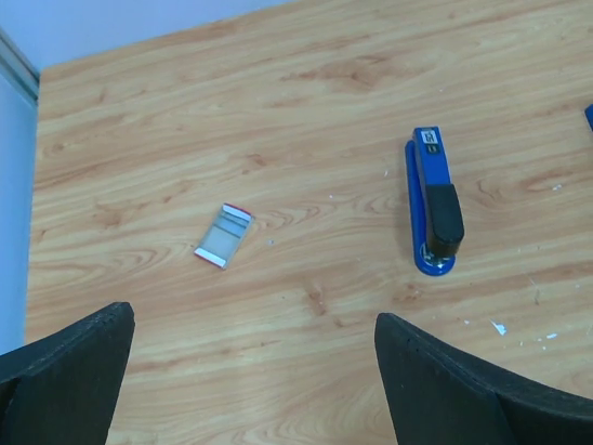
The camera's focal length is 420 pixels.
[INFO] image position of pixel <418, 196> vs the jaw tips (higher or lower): higher
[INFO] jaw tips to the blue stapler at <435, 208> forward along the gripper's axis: 0.199m
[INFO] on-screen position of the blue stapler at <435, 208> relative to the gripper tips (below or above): above
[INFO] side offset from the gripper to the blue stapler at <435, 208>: right: 0.158m
